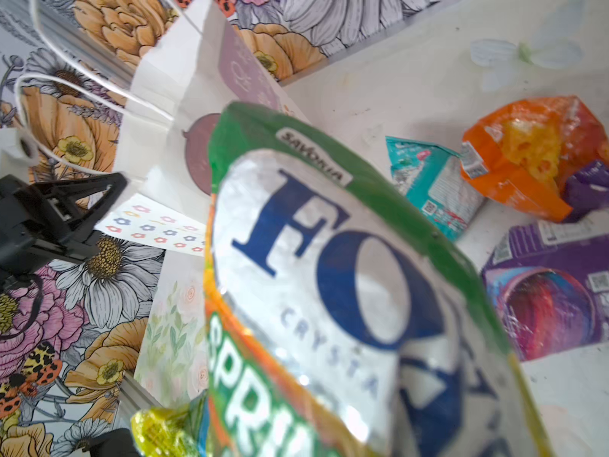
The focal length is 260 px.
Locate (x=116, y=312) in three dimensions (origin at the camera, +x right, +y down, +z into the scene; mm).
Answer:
(-514, 216, 664)

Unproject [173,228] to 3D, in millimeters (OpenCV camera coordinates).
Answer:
(-137, 1, 261)

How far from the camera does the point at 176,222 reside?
9.52 inches

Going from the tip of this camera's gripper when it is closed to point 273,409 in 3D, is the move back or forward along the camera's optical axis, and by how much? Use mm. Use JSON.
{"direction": "back", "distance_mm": 40}

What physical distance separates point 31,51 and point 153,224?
2.128 feet

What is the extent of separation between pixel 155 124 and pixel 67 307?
55.6cm

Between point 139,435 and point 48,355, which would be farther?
point 48,355

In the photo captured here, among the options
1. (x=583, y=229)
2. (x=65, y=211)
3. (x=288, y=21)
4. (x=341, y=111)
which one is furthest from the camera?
(x=288, y=21)

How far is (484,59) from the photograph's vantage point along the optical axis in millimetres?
353

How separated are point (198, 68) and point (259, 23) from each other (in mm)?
402

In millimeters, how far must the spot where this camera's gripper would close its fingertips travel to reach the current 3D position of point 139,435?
95

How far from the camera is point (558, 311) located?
198 mm

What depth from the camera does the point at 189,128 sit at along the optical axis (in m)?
0.205

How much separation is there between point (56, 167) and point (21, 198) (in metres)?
0.488

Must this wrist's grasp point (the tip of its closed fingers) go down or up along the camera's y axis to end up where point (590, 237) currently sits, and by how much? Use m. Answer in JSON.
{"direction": "up", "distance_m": 0.049}

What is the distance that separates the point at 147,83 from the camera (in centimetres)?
31.4

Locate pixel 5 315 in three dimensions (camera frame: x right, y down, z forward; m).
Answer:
(-0.636, 0.172, 0.503)

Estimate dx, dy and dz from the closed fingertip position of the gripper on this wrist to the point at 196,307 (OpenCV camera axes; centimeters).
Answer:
(-24.0, 11.4, 47.0)

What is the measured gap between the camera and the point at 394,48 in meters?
0.443

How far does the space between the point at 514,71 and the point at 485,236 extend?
7.62 inches

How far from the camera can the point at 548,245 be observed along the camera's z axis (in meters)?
0.203

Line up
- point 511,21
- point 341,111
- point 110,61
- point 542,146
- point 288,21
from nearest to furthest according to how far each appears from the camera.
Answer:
1. point 542,146
2. point 511,21
3. point 341,111
4. point 288,21
5. point 110,61

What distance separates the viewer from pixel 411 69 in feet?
1.355

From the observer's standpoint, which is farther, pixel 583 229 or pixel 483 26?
pixel 483 26

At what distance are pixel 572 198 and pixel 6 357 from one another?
3.097 ft

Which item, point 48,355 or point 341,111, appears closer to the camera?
point 341,111

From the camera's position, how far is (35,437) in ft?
1.729
